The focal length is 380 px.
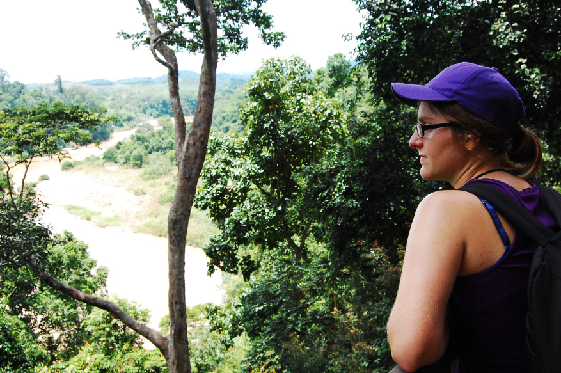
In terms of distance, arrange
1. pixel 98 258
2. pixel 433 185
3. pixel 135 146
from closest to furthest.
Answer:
1. pixel 433 185
2. pixel 98 258
3. pixel 135 146

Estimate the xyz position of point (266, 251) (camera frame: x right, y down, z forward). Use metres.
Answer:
(-0.36, 1.69, 9.92)

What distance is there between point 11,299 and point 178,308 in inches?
412

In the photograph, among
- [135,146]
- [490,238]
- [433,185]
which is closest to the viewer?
[490,238]

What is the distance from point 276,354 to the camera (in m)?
6.83

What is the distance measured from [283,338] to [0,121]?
22.7 ft

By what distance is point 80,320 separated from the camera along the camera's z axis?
15.1 meters

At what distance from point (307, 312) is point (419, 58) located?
465cm

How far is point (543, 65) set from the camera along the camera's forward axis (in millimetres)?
4771

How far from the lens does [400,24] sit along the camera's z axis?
5426 millimetres

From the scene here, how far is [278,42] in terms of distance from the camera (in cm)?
727

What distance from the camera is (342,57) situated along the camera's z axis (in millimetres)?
20062

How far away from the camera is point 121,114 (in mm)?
69375

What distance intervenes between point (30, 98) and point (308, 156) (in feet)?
160

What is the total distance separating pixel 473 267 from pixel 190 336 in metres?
13.7

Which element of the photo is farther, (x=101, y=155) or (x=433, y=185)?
(x=101, y=155)

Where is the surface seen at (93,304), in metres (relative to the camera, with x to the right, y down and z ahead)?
(-2.62, 1.64, 5.38)

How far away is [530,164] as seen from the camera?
887mm

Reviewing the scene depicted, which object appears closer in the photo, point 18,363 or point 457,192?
point 457,192

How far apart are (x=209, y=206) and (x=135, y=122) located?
7661cm

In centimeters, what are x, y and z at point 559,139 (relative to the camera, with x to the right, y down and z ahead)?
(368, -62, 499)

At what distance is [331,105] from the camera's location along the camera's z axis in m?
9.44

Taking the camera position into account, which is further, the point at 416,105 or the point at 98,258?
the point at 98,258
